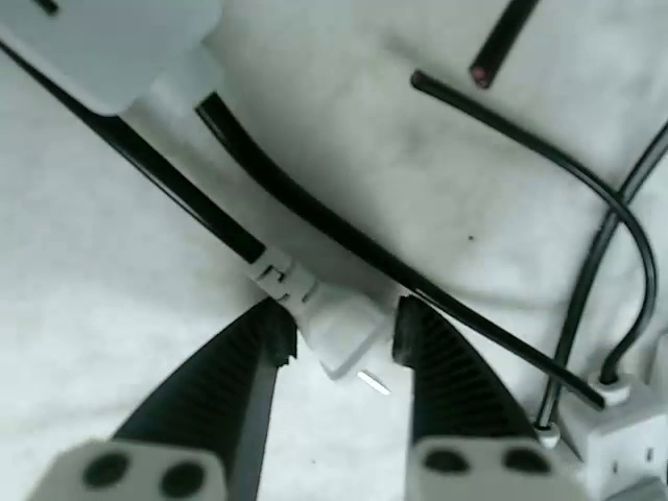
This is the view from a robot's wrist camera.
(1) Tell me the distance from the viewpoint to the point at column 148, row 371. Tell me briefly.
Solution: 118 mm, roughly.
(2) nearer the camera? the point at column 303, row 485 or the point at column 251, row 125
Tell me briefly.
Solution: The point at column 251, row 125, it seems.
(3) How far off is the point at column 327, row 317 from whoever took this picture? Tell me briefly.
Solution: About 117 mm from the camera.
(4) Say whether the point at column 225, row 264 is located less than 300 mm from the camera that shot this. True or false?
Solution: true
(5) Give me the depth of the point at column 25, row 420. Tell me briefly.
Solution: 114 mm.
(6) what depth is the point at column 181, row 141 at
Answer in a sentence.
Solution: It's about 98 mm away.
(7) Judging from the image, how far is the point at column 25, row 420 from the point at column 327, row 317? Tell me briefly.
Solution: Roughly 77 mm.
